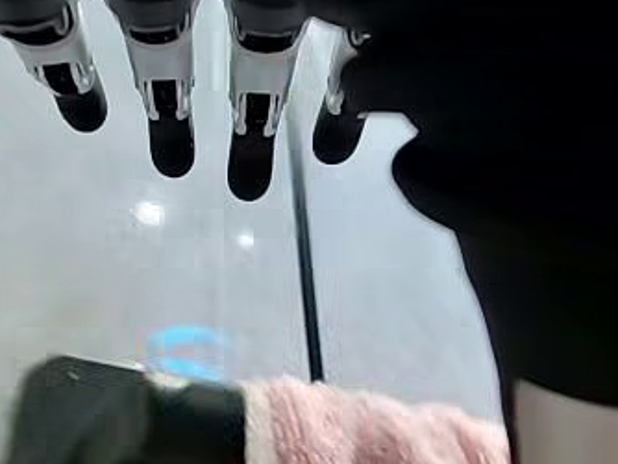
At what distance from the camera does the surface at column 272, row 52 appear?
14.1 cm
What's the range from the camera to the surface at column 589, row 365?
7.1 cm
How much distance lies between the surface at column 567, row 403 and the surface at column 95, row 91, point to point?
14.1 cm
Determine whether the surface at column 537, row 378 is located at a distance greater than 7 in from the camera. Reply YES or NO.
NO
